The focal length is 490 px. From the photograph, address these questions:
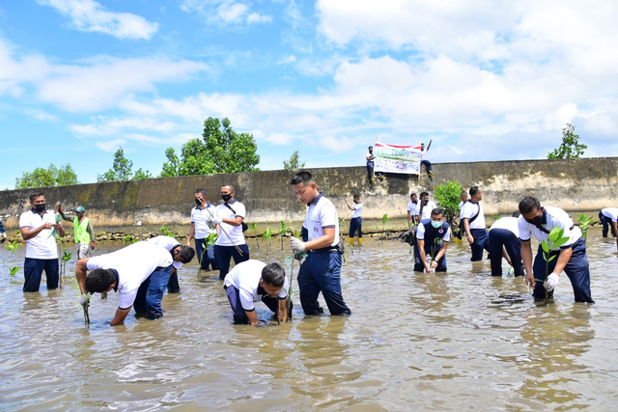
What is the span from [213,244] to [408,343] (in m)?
5.63

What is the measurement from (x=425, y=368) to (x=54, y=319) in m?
4.64

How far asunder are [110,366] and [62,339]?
1.28 m

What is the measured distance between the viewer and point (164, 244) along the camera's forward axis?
6855 mm

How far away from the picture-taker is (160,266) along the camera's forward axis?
20.0 ft

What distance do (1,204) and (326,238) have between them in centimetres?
2073

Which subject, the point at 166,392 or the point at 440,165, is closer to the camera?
the point at 166,392

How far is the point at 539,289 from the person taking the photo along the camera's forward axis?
6.22 metres

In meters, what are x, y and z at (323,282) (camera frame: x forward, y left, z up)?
(5.55, -0.16, -0.87)

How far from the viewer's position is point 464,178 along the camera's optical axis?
17.6 meters

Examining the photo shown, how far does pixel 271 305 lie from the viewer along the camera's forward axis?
18.8ft

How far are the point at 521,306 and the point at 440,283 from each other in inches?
73.2

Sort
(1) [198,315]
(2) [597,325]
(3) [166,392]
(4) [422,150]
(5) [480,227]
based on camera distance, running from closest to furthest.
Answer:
(3) [166,392] → (2) [597,325] → (1) [198,315] → (5) [480,227] → (4) [422,150]

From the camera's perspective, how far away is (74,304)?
6.99 metres

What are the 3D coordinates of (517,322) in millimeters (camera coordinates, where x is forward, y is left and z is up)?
(5258, -2244, -1260)

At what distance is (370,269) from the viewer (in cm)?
955

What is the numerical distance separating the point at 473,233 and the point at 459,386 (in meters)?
6.70

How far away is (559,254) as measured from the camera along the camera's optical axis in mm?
5941

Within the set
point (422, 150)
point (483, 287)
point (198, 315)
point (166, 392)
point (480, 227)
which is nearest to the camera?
point (166, 392)

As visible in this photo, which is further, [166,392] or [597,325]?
[597,325]

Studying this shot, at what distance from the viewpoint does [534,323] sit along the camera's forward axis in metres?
5.19

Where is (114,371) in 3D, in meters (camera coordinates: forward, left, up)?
(4.12, 1.64, -1.40)
